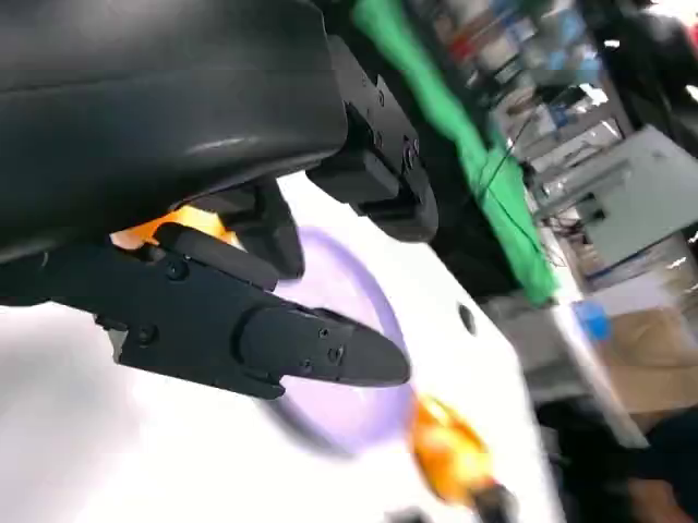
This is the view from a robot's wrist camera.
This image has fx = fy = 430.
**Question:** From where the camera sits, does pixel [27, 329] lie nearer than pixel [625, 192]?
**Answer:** Yep

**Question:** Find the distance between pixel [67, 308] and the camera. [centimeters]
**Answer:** Approx. 21.5 cm

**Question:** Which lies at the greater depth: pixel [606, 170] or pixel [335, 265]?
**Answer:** Pixel [606, 170]

